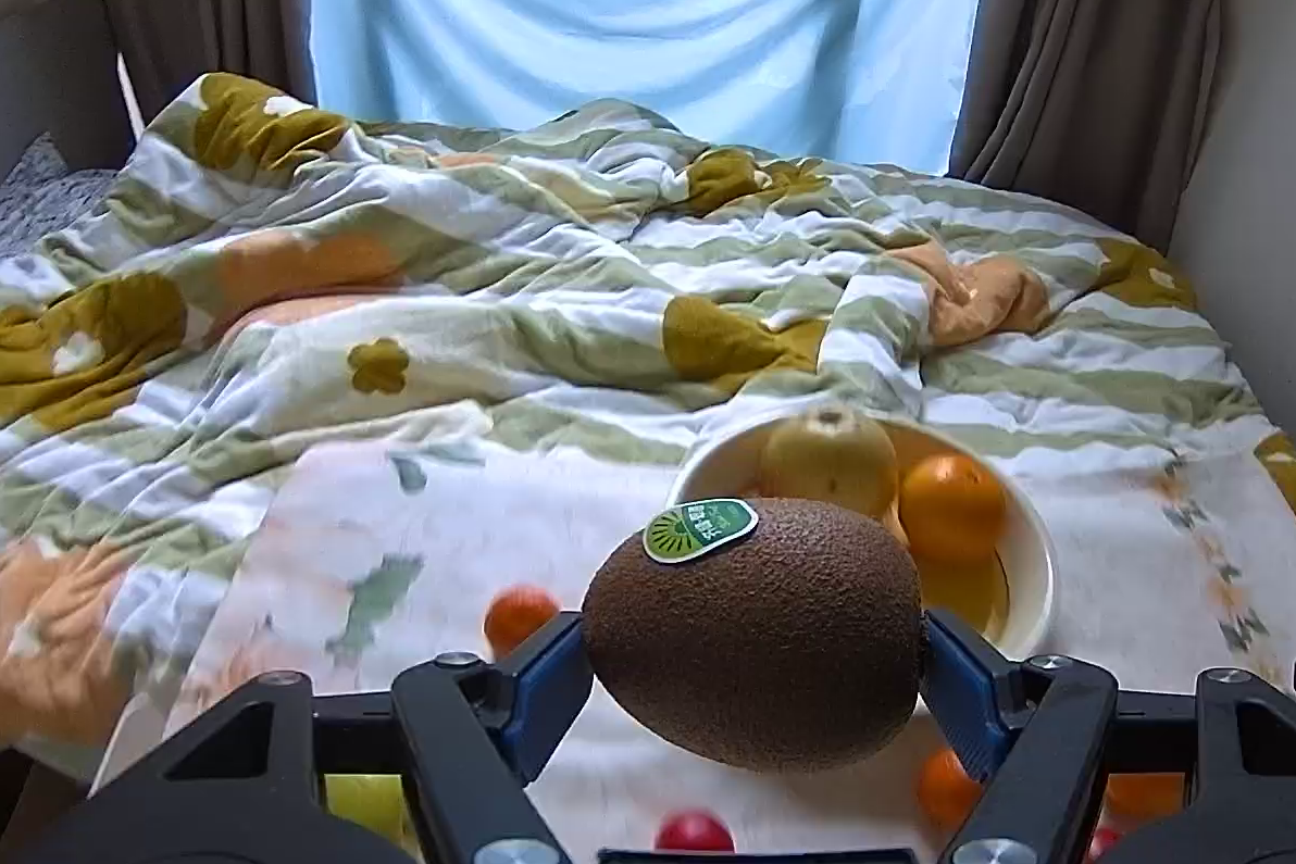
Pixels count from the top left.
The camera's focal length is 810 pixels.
Input: Suppose the picture is mirrored top-to-bottom. Is the small orange fruit at (950, 500) then to the right or left of the small red fruit at (685, 828)?
a) right
b) left
Output: a) right
Input: If the small orange fruit at (950, 500) had been mistakenly moved to exactly where the small red fruit at (685, 828) is, which way would it need to go back in the image, right or left?
a) right
b) left
Output: a) right
Input: If pixels are streamed from the bottom row upward, does the brown kiwi arrive before the small red fruit at (685, 828)?
a) no
b) yes
Output: a) no
